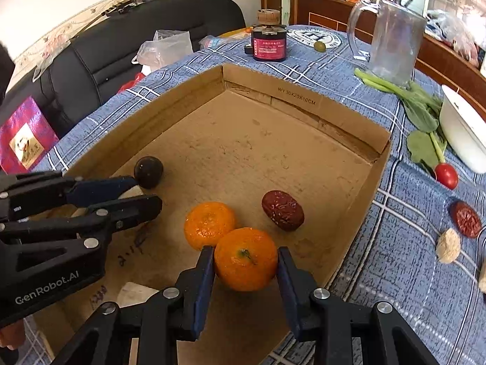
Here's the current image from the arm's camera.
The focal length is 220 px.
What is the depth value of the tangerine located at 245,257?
Approximately 10.1 cm
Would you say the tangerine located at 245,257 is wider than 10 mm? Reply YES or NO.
YES
